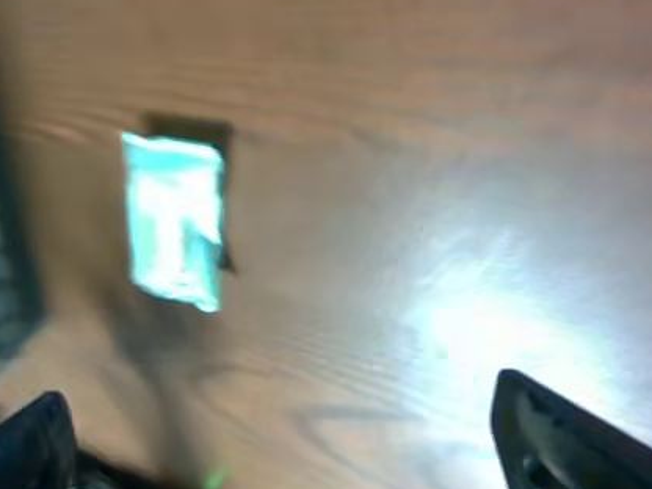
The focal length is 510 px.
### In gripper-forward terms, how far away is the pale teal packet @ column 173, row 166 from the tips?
About 26.8 centimeters along the axis.

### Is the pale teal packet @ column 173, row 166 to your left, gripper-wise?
Yes

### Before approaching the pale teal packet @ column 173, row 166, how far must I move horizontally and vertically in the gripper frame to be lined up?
Move 6.7 centimeters left and 3.0 centimeters down.

